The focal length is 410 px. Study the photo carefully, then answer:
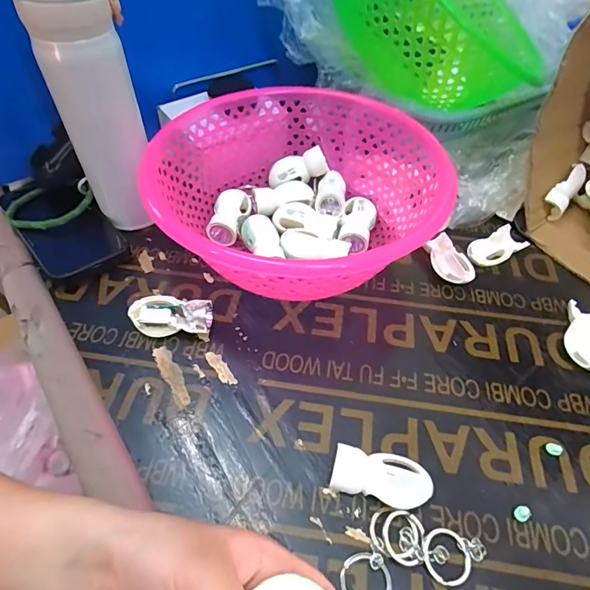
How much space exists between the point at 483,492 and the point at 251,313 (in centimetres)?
22.1

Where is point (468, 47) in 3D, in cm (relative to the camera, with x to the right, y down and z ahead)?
(21.7, -31.0, 51.8)

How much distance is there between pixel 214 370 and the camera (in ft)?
1.096

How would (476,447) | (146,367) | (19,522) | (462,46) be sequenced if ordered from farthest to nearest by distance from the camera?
(462,46) > (146,367) > (476,447) > (19,522)

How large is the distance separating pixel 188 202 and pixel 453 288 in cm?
26.7

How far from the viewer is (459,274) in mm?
383

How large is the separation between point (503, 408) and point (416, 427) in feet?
0.234

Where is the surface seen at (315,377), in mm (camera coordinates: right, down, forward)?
(17, 66, 332)

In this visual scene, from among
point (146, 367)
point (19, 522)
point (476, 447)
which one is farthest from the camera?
point (146, 367)

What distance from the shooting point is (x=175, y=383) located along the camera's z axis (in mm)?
325

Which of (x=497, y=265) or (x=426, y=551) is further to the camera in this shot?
(x=497, y=265)

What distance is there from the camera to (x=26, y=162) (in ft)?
1.453

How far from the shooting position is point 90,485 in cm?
26.7

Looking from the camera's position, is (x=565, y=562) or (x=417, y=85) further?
(x=417, y=85)

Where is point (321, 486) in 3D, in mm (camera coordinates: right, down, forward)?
(18, 129, 279)

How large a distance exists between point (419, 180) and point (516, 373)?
19.0 centimetres

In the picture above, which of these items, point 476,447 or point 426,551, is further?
point 476,447

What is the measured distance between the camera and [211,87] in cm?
49.2

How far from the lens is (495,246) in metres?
0.411

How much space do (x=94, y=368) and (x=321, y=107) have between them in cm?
33.8

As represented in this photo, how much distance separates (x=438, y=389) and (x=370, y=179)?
23.6 centimetres

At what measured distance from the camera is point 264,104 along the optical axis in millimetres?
435

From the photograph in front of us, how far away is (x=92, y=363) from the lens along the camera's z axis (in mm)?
334
